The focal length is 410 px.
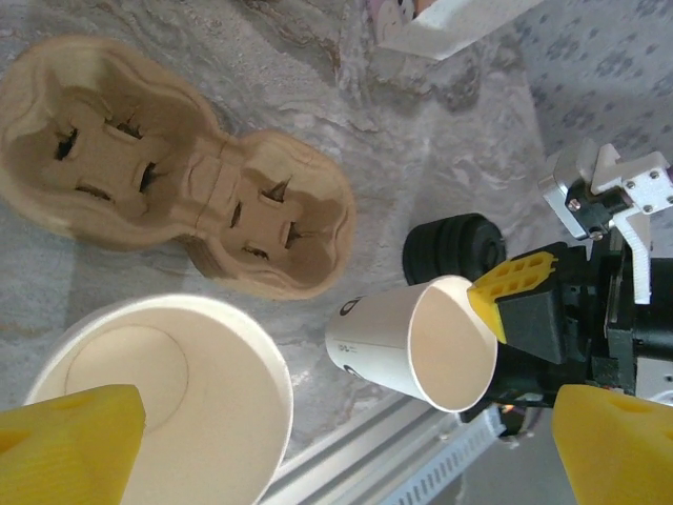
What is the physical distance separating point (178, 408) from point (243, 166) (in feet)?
0.53

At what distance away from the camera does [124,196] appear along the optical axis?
257mm

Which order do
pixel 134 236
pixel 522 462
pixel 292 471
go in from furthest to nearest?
pixel 522 462, pixel 292 471, pixel 134 236

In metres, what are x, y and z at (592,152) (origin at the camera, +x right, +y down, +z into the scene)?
(0.127, -0.051, 0.206)

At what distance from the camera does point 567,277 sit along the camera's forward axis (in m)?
0.23

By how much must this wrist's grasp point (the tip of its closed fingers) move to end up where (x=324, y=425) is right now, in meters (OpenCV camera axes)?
(-0.017, 0.122, 0.282)

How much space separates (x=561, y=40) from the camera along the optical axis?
2.208ft

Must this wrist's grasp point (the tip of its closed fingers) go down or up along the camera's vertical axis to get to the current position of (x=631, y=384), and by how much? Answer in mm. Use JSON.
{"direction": "down", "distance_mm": 32}

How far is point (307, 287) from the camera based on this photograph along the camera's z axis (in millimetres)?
279

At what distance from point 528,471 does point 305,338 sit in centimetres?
40.9

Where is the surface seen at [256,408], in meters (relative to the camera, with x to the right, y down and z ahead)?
(-0.038, 0.069, 0.182)

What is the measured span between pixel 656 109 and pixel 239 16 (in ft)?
1.98

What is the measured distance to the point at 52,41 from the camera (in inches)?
8.29

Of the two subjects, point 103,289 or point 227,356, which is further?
point 103,289

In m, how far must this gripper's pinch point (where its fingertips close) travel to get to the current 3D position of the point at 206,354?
0.14

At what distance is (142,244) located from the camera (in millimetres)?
225

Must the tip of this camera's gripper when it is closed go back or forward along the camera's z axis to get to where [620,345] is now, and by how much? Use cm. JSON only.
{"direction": "forward", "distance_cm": 10.4}

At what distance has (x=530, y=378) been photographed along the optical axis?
0.46 m

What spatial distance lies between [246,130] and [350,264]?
158 mm

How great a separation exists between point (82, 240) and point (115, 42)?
11.1 cm

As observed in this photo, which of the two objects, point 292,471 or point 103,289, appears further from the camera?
point 292,471

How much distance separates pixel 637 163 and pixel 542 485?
0.55 metres

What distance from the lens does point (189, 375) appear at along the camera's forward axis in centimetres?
23.9

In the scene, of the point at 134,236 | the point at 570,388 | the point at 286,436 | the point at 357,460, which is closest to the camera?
the point at 570,388

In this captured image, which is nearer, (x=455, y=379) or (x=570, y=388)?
(x=570, y=388)

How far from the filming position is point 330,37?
42.4 cm

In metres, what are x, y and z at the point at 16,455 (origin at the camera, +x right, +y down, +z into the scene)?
(-0.049, 0.031, 0.062)
